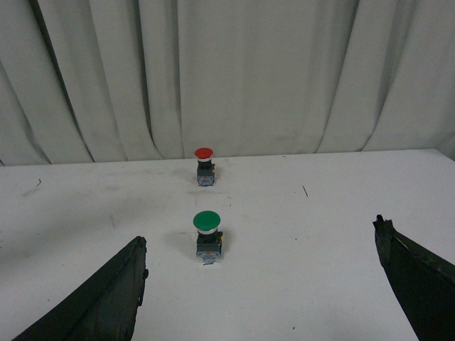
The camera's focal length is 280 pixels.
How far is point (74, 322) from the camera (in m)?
0.063
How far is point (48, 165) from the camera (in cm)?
71.2
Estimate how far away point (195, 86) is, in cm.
59.4
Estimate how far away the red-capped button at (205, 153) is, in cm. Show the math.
Actual span ≈ 3.6 cm
Opposite edges: (195, 153), (212, 153)
Span in the image = 212 − 195 = 17 px
Distance from the camera = focal length × actual span ÷ span in the image = 280 × 3.6 ÷ 17 = 59.3 cm
